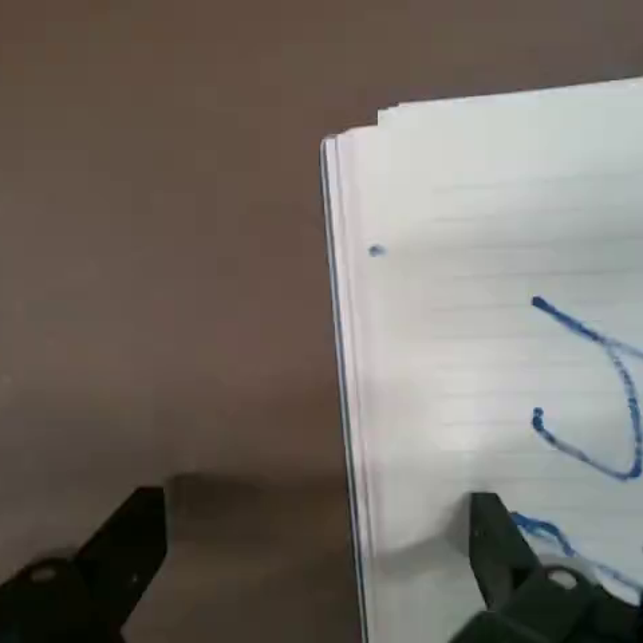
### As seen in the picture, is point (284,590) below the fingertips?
Yes.

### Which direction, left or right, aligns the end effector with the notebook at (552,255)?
I'm going with right.

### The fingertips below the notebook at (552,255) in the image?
Yes.

